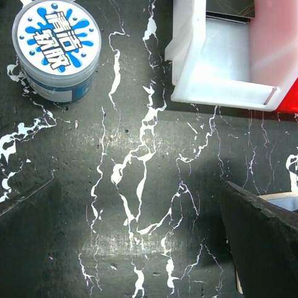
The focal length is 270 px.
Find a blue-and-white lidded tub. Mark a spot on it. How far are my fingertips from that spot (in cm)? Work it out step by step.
Where the fingertips would meet: at (138, 183), depth ≈ 14.9 cm
Blue-and-white lidded tub: at (56, 46), depth ≈ 19.7 cm
Ahead = object depth - fingertip depth = 19.7 - 14.9 = 4.8 cm
Right of the fingertips ≈ -6.1 cm
Down from the fingertips ≈ -9.5 cm
Total distance = √(ahead² + right² + down²) = √(4.8² + (-6.1)² + (-9.5)²) = 12.3 cm
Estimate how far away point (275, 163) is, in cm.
32.2
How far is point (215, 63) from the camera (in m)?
0.31
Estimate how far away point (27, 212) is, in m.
0.11
